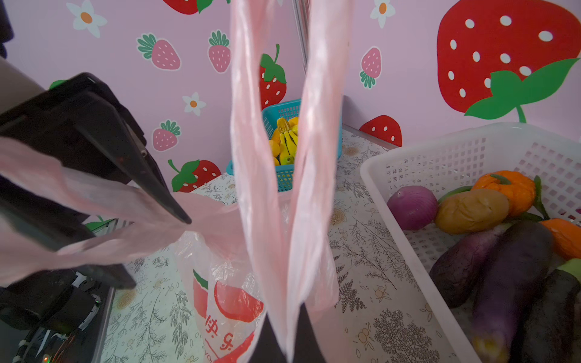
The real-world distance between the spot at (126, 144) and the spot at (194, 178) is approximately 62.7 cm.
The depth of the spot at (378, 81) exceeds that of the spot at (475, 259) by 26.7 cm.
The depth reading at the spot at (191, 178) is 70.1 cm.
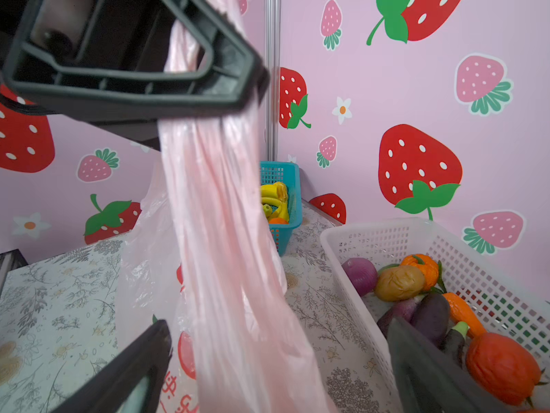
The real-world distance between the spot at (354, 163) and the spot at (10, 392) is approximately 72.9 cm.
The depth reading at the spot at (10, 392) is 32.6 cm.
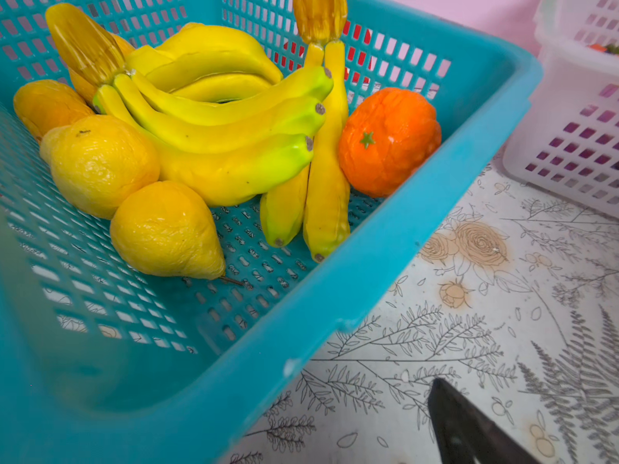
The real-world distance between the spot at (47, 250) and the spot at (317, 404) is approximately 14.2 cm.
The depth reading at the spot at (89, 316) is 9.0 cm.
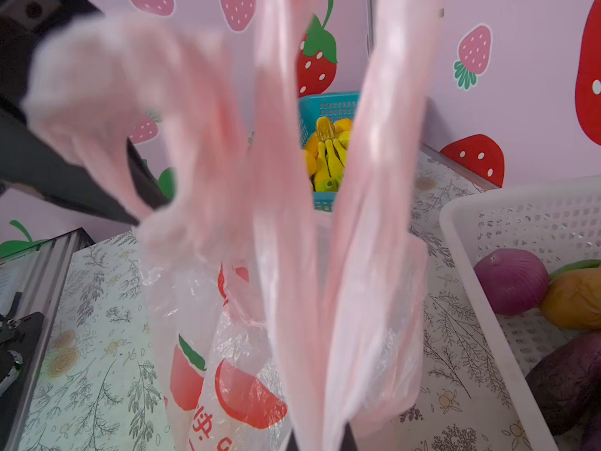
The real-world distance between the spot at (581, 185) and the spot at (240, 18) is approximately 58.9 cm.
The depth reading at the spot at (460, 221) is 33.8 cm.
